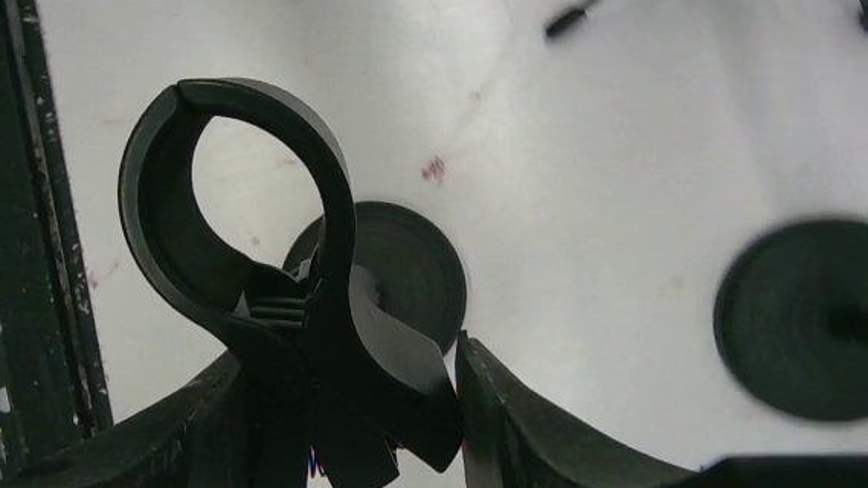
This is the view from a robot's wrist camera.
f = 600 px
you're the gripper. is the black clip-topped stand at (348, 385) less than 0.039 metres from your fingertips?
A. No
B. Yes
B
